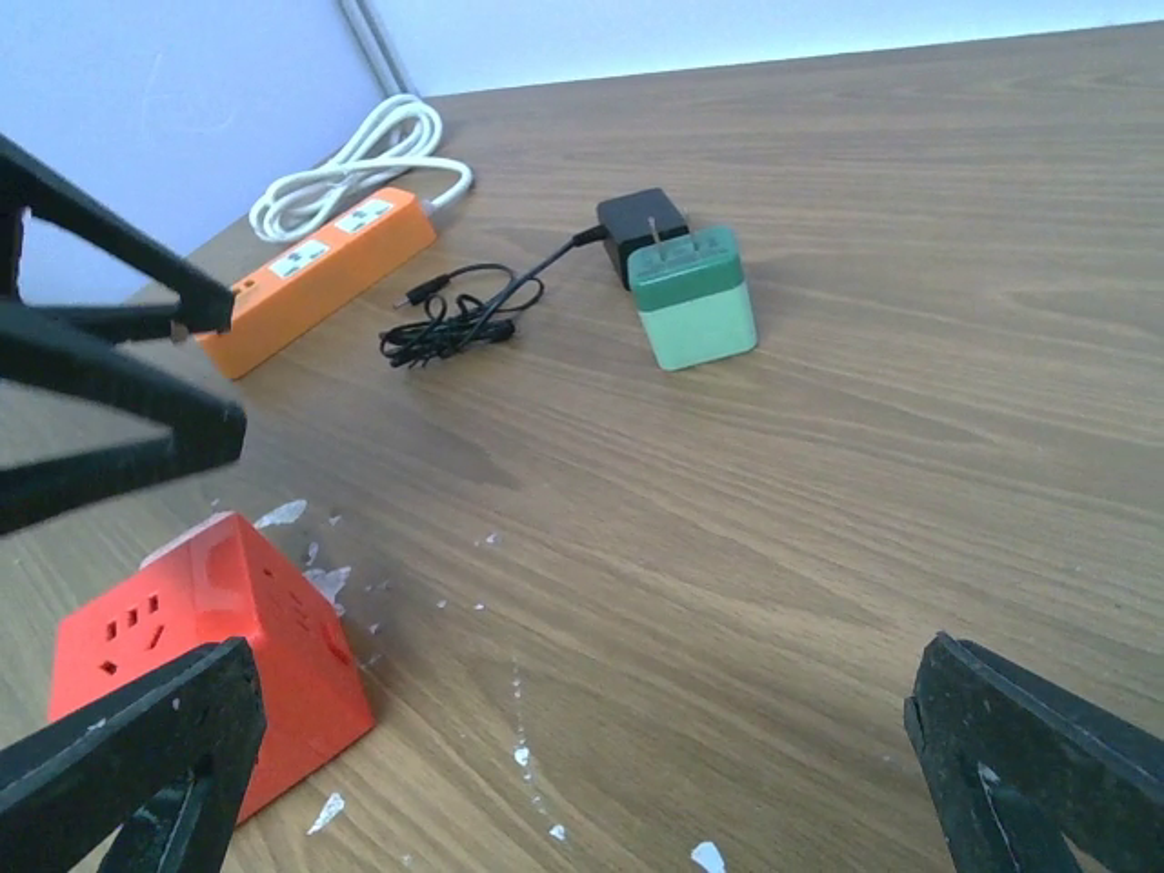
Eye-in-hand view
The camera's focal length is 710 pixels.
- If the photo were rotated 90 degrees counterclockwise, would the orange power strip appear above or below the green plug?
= below
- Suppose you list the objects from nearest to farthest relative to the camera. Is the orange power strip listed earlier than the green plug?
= no
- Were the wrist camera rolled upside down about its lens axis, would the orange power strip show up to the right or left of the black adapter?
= right
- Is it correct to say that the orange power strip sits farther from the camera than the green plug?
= yes
